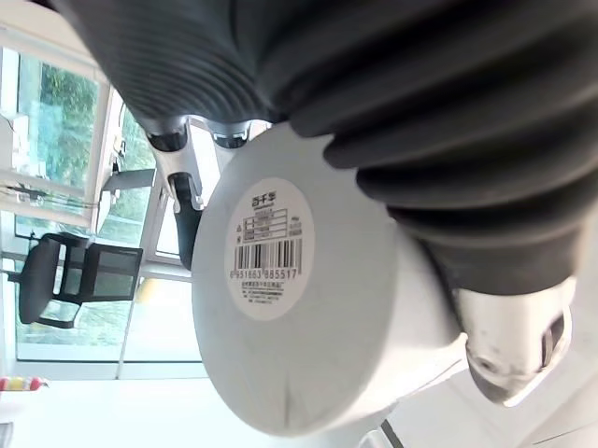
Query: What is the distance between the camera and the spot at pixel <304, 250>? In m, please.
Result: Roughly 0.080 meters
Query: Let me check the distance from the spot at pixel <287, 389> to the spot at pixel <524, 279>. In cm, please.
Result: Roughly 6.5 centimeters
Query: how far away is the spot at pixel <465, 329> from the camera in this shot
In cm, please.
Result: Roughly 7.6 centimeters
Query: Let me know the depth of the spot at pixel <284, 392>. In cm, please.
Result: Roughly 8.1 centimeters
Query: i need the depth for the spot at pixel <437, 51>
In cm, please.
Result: Roughly 4.7 centimeters
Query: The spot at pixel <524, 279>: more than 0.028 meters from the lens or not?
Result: Yes
